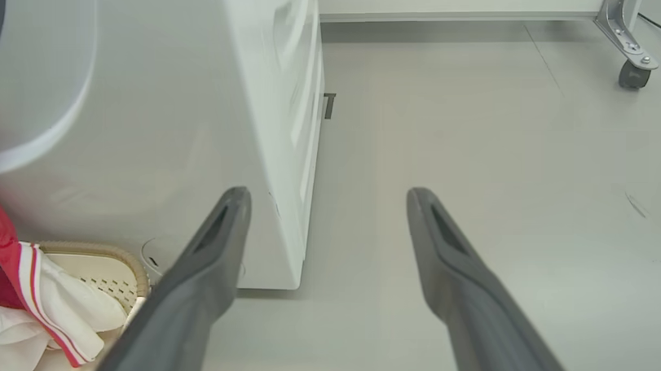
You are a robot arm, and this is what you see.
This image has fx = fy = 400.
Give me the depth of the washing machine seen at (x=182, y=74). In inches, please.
Around 9.3 inches.
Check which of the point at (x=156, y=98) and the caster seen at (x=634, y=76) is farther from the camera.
Farther: the caster seen at (x=634, y=76)
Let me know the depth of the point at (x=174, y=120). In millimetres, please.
I'd say 261 millimetres.
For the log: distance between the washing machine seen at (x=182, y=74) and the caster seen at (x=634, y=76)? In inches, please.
Somewhere around 29.1 inches.
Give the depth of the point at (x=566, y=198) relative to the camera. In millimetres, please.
I'd say 531 millimetres.
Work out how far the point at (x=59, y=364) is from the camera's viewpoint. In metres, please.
Estimated at 0.385 metres.
